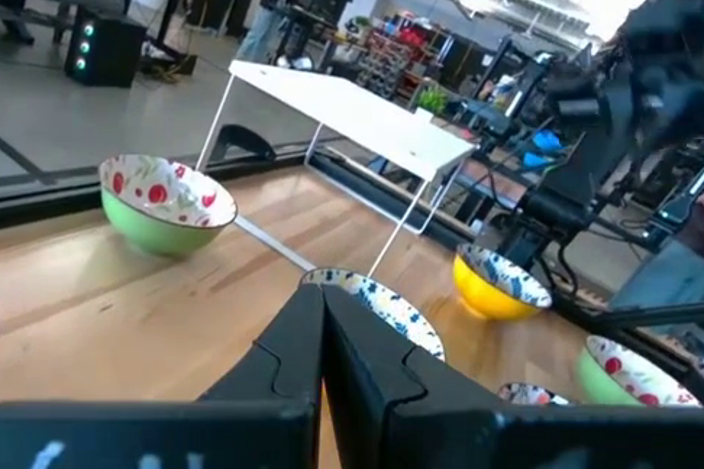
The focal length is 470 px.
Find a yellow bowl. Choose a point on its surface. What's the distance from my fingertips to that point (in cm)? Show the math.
Where the fingertips would meet: pixel (327, 310), depth ≈ 11.0 cm
Yellow bowl: pixel (501, 294), depth ≈ 51.7 cm
Forward = object depth - fingertip depth = 51.7 - 11.0 = 40.7 cm
Right of the fingertips ≈ 23.0 cm
Down from the fingertips ≈ 5.4 cm
Straight-line distance = √(forward² + right² + down²) = √(40.7² + 23.0² + 5.4²) = 47.1 cm
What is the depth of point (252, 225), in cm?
53.0
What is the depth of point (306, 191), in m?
0.694
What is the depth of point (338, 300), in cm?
9.5
